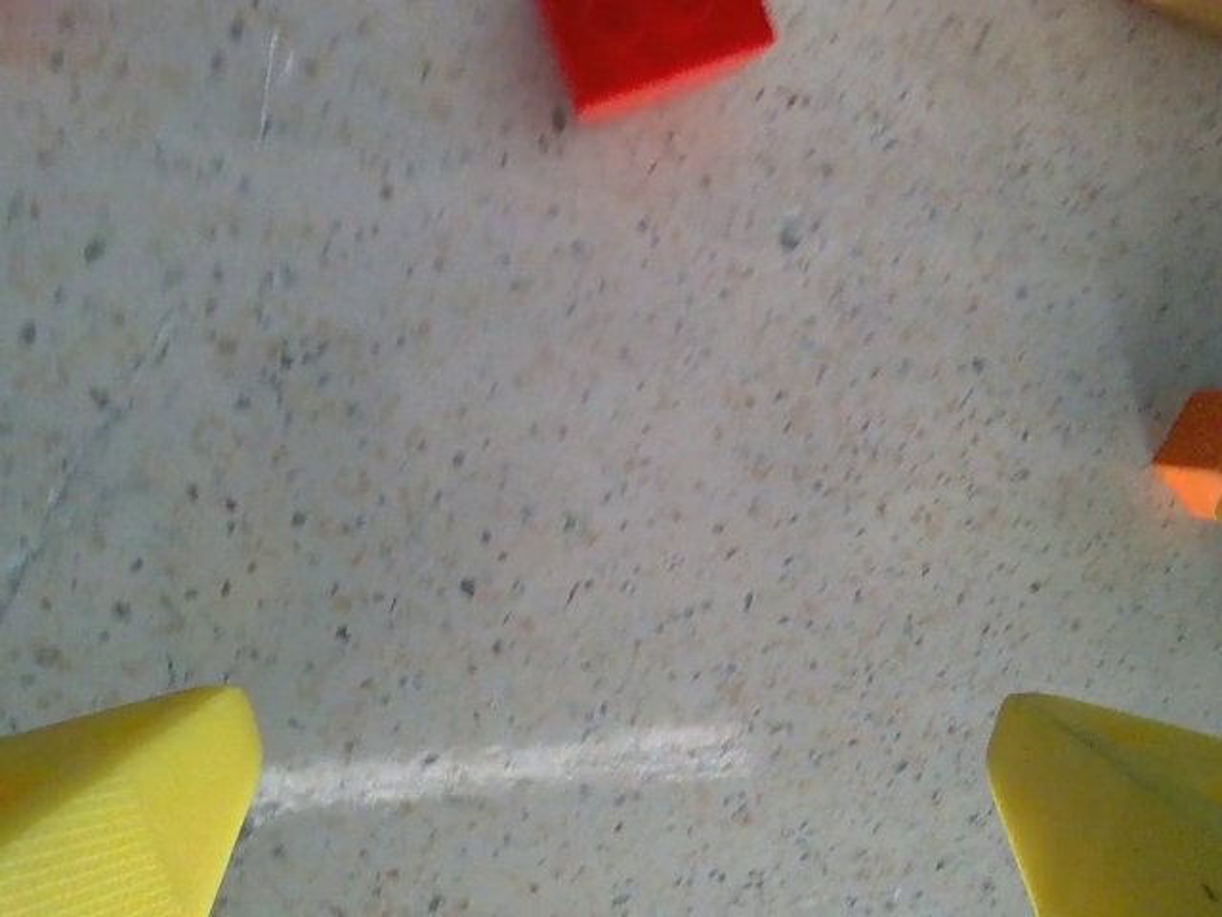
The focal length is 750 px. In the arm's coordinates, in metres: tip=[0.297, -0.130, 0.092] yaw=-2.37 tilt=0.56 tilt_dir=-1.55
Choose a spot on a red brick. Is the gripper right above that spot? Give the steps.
Red brick: pixel (655, 50)
Going straight down, the gripper lands at: (481, 587)
Gap right in the picture ≈ 0.030 m
Gap up in the picture ≈ 0.111 m
Picture right, in the arm's axes = (cos(yaw), sin(yaw)) = (cos(-2.37), sin(-2.37)) = (-0.717, -0.697)
Picture up, in the arm's axes = (-sin(yaw), cos(yaw)) = (0.697, -0.717)
Move = gap right × picture right + gap up × picture up = 0.030 × (-0.717, -0.697) + 0.111 × (0.697, -0.717) = (0.056, -0.100) m
Target = tip + move = (0.297, -0.130) + (0.056, -0.100) = (0.353, -0.230) m
Distance to move = √(0.056² + (-0.100)²) = 0.115 m
Lined up (within 0.02 m)? 0.115 ≥ 0.02, so no
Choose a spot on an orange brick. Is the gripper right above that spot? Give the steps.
Orange brick: pixel (1194, 455)
Going straight down, the gripper lands at: (481, 587)
Gap right in the picture ≈ 0.227 m
Gap up in the picture ≈ 0.026 m
Picture right, in the arm's axes = (cos(yaw), sin(yaw)) = (cos(-2.37), sin(-2.37)) = (-0.717, -0.697)
Picture up, in the arm's axes = (-sin(yaw), cos(yaw)) = (0.697, -0.717)
Move = gap right × picture right + gap up × picture up = 0.227 × (-0.717, -0.697) + 0.026 × (0.697, -0.717) = (-0.145, -0.177) m
Target = tip + move = (0.297, -0.130) + (-0.145, -0.177) = (0.152, -0.307) m
Distance to move = √((-0.145)² + (-0.177)²) = 0.229 m
Lined up (within 0.02 m)? 0.229 ≥ 0.02, so no
